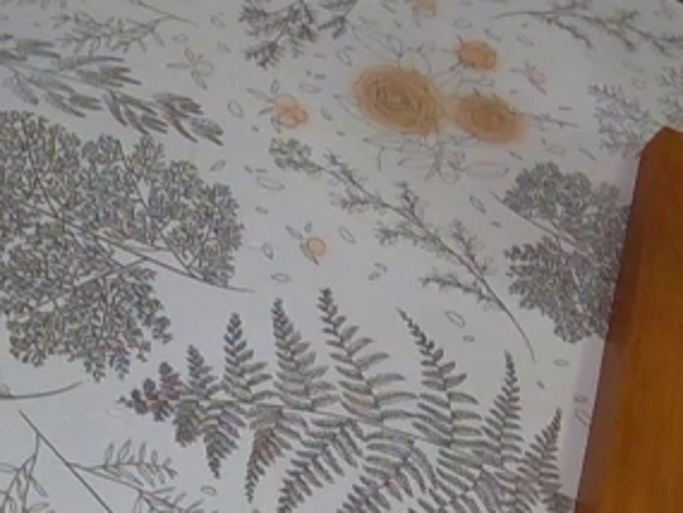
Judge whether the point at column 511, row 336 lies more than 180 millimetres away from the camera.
yes
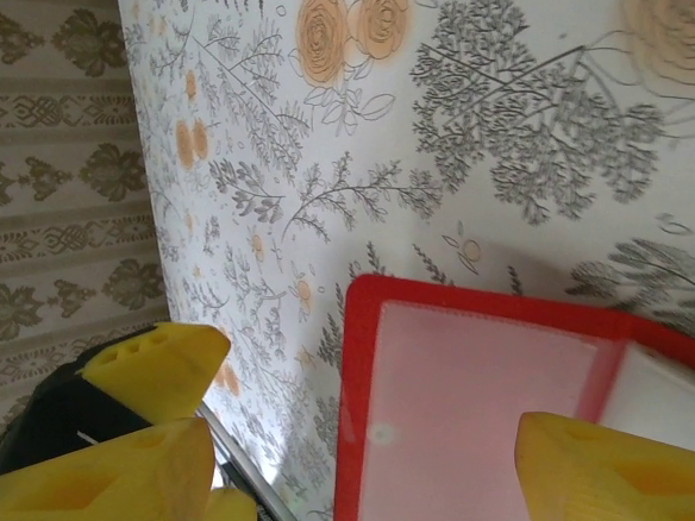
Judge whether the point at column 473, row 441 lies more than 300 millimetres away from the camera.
no
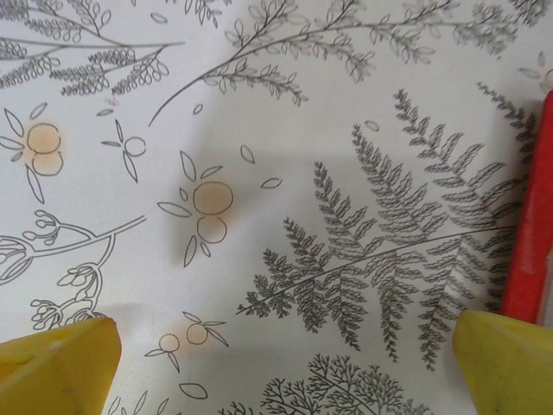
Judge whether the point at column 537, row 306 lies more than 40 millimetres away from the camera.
yes
